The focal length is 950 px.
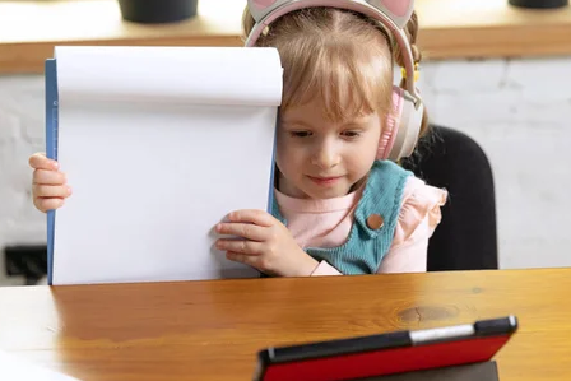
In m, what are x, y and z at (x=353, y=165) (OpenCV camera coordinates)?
(0.08, -0.03, 1.11)

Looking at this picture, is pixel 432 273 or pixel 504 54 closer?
pixel 432 273

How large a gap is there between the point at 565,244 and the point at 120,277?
52.4 inches

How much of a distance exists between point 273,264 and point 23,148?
0.96m

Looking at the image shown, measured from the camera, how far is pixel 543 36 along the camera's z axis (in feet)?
5.87

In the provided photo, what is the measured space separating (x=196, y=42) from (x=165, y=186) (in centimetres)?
85

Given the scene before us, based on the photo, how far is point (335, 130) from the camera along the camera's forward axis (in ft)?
3.56

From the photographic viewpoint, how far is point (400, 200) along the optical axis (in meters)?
1.18

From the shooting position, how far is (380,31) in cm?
113

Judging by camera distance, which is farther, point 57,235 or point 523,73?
point 523,73

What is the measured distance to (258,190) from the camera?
942mm

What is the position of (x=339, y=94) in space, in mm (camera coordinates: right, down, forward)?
(61, -108, 1072)

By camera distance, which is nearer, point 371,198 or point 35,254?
point 371,198

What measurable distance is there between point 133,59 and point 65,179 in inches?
5.4

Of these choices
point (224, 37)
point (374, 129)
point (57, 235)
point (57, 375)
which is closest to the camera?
point (57, 375)

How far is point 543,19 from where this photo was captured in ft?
5.93

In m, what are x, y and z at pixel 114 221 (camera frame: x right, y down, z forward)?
(-0.17, 0.03, 0.93)

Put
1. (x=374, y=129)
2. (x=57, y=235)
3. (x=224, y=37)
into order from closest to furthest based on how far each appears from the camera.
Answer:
(x=57, y=235) → (x=374, y=129) → (x=224, y=37)

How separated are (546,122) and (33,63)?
1.00m

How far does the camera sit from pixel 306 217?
1.20m

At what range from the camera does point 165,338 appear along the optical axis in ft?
2.68

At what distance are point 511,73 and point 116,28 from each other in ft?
2.51

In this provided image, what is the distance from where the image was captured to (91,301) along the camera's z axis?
0.88 m
